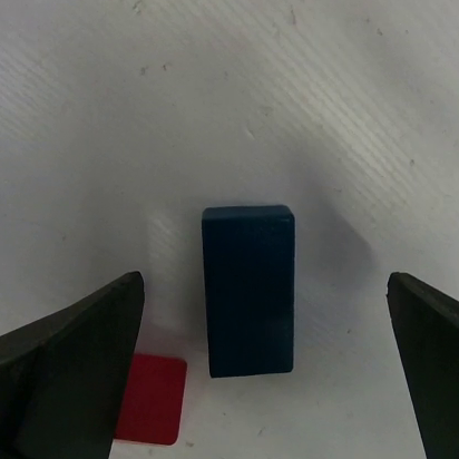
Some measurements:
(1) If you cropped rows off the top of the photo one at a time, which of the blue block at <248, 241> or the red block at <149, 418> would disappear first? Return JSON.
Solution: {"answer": "the blue block"}
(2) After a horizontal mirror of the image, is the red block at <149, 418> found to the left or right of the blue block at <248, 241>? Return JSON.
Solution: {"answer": "right"}
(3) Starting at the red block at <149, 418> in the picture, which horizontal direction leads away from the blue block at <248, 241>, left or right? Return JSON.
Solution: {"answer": "left"}
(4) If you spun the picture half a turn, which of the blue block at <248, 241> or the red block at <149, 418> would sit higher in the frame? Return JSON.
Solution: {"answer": "the red block"}
